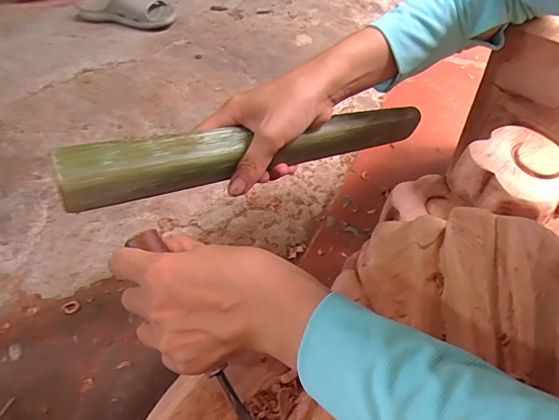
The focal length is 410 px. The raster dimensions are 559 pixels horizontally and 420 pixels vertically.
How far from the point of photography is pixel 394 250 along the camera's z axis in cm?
33.5

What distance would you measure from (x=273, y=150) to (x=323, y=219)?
0.346 m

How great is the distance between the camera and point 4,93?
2.970ft

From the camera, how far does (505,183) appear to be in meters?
0.339

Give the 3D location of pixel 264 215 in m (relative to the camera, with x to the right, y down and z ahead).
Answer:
(-0.023, 0.009, 0.645)

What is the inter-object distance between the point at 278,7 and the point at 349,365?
3.754ft

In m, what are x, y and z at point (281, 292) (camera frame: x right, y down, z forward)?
(0.001, 0.043, 0.217)

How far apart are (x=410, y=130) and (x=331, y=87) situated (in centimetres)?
14.4

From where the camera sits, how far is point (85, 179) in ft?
0.891

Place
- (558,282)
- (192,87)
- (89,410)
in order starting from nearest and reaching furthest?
(558,282)
(89,410)
(192,87)

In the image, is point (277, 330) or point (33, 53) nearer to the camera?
point (277, 330)

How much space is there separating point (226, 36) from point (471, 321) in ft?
3.176

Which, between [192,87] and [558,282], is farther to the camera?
[192,87]

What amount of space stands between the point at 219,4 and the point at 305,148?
1034mm

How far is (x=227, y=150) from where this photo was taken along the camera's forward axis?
0.319 meters

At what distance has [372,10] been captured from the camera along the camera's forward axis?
1.136m

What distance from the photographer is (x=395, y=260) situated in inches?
12.82

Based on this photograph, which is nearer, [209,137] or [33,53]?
[209,137]

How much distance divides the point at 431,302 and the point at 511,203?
0.124 m

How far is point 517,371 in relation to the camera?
0.783 ft

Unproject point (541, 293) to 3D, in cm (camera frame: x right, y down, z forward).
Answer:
(16.0, 5.1, 25.4)

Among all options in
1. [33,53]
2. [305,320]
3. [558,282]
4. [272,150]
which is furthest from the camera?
[33,53]

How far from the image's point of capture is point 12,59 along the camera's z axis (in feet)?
3.336
